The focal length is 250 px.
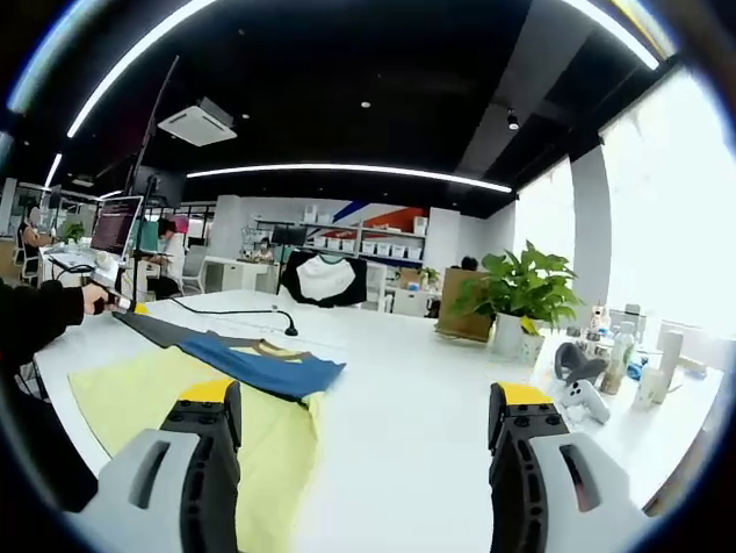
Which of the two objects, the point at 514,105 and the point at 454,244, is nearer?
the point at 514,105

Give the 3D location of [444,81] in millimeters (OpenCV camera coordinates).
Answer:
(755, -1911, 1754)

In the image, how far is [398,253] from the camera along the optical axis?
5.228m

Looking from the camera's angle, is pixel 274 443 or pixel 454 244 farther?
pixel 454 244

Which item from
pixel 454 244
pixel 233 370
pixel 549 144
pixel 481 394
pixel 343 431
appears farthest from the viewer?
pixel 454 244

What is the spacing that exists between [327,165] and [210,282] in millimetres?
2986

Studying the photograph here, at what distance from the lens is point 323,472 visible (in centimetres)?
18.7

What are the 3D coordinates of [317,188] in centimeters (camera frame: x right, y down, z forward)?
(-120.8, -210.3, 552.0)

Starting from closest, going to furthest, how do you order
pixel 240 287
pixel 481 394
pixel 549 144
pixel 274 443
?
pixel 274 443 → pixel 481 394 → pixel 549 144 → pixel 240 287

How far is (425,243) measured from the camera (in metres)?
5.218

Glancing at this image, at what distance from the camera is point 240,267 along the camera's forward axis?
10.827 ft

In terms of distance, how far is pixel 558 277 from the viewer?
0.541 meters

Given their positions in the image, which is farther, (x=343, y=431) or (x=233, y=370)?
(x=233, y=370)

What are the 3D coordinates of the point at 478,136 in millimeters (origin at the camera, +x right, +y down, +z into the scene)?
(1423, -1785, 2523)

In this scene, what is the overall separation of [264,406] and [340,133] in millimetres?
3618

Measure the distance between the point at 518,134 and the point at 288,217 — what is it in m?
5.184

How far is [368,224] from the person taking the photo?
5.501 meters

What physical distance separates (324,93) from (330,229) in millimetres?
3545

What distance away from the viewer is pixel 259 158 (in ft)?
12.899

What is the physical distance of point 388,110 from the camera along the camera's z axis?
8.070 ft

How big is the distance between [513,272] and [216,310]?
38.26 inches

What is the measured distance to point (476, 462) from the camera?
0.207 m

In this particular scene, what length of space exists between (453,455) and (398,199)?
5641 mm
